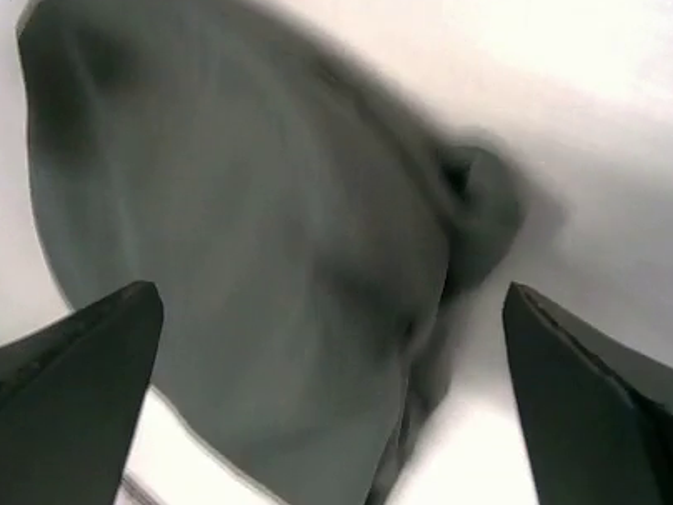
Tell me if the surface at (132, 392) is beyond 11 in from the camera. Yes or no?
No.
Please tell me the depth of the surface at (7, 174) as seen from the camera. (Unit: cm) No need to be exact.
41 cm.
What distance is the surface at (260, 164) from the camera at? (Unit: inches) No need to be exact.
8 in.
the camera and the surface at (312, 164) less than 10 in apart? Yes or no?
Yes.
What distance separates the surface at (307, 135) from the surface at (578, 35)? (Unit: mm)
80 mm.
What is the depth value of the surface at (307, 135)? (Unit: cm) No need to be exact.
19 cm.
